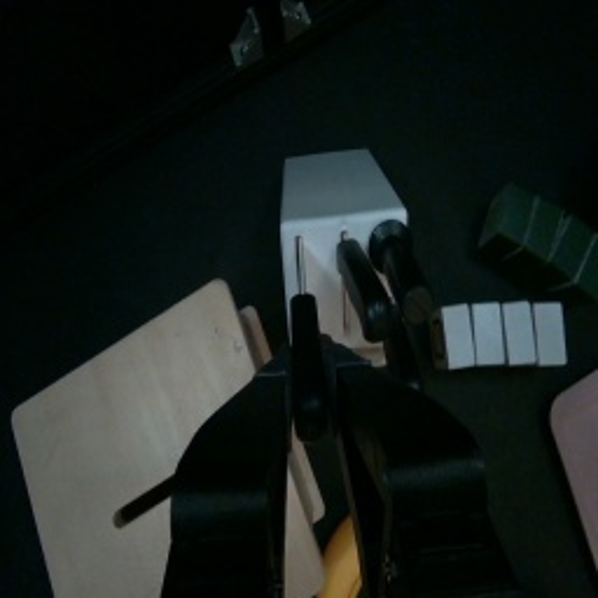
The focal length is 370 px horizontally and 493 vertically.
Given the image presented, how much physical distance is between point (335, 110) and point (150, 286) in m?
0.21

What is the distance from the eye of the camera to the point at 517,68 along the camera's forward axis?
33.2 cm

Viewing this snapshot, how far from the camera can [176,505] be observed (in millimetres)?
70

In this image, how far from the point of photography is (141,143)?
33.6cm

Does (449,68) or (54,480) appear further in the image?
(449,68)

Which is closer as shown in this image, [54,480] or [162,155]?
[54,480]

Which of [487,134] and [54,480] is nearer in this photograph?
[54,480]

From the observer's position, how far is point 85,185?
34.2cm

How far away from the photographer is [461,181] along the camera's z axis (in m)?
0.33

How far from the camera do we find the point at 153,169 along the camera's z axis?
13.52 inches

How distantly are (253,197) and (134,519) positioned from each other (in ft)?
0.71

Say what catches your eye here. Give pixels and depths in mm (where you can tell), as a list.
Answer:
- white knife block (332, 216)
- wooden board (129, 433): 214 mm

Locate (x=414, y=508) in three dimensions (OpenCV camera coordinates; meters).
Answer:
(0.022, 0.030, 0.071)

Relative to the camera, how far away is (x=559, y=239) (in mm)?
284

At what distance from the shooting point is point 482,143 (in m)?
0.33

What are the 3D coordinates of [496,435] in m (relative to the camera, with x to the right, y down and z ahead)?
(0.165, 0.084, 0.304)

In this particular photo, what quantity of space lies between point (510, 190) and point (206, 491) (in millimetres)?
304

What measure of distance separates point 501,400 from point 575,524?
0.09 m
